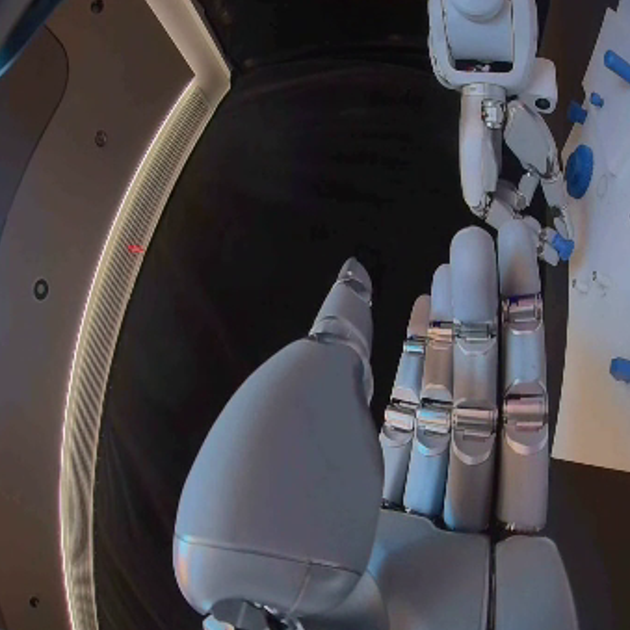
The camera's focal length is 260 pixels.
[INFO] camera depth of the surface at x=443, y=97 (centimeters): 71
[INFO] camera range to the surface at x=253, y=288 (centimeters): 81
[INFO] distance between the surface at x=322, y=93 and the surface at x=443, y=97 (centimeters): 49
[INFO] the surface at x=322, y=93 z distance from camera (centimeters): 95
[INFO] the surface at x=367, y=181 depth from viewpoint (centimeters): 73
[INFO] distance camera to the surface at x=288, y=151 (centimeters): 92
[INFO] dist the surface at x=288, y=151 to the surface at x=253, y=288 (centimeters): 45
